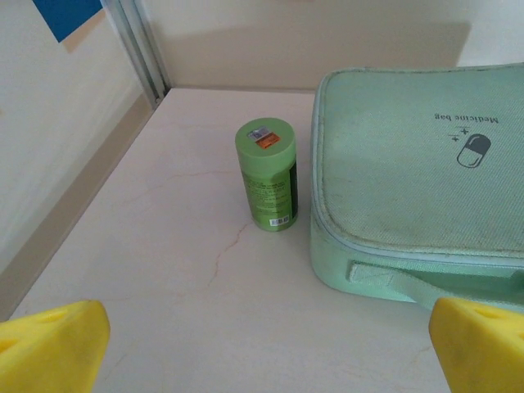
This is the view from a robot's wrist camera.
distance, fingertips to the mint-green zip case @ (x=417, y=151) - 0.22 metres
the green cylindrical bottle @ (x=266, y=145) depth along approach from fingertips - 0.18 metres
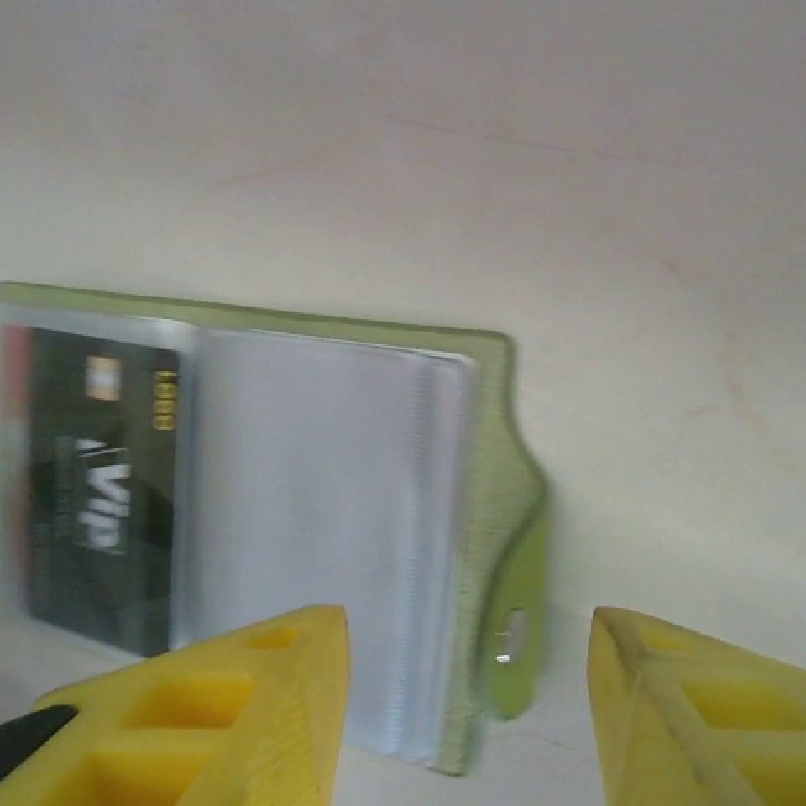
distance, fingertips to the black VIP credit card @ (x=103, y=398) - 0.14 metres
